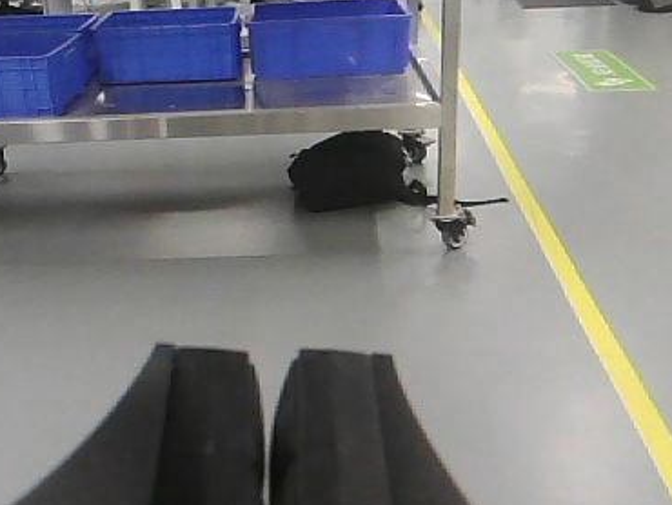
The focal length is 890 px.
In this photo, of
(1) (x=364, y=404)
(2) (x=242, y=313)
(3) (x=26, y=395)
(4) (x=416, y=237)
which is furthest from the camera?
(4) (x=416, y=237)

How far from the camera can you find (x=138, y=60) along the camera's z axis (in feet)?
8.049

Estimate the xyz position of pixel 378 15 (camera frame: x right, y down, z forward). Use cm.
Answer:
(11.5, -64.4, 243.8)

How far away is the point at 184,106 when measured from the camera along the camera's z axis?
7.369ft

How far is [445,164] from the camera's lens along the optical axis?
223.3cm

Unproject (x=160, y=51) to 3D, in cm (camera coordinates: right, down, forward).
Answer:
(-48.6, -55.9, 244.6)

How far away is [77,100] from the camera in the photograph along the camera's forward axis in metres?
2.300

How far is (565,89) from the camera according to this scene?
3.660 meters

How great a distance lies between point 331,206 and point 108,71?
0.739 m

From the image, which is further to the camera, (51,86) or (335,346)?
(51,86)

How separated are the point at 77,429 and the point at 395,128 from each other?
1035 mm

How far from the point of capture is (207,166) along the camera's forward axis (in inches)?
115.03

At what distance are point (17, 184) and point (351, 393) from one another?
9.494 feet

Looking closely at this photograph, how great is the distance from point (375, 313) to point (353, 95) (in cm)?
60.0

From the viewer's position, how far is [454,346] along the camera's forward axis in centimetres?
191.0

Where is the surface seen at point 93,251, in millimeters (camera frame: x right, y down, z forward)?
(-645, -2, 2347)

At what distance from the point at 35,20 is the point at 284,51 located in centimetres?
76.8

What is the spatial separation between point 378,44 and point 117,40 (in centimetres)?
72.3

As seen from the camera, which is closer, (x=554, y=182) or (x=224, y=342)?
(x=224, y=342)

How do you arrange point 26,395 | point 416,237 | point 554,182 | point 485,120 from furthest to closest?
point 485,120 → point 554,182 → point 416,237 → point 26,395

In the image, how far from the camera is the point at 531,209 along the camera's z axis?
8.431 feet

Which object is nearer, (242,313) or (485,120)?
(242,313)

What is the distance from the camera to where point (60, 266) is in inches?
89.33
